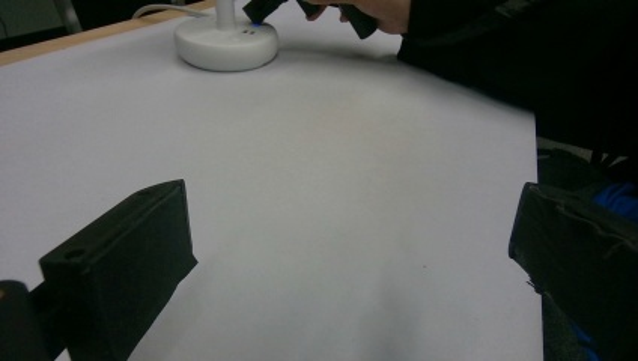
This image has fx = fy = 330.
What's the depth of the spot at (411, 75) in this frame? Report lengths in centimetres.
About 38.2 centimetres from the camera.
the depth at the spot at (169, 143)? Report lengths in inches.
Close to 10.0 inches.
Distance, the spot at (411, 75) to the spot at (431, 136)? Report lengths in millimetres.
I'd say 126 millimetres.
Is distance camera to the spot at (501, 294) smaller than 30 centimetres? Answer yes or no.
yes
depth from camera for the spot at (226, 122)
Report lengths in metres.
The depth is 0.281 metres.
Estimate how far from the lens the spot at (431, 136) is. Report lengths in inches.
Somewhere near 11.3 inches.
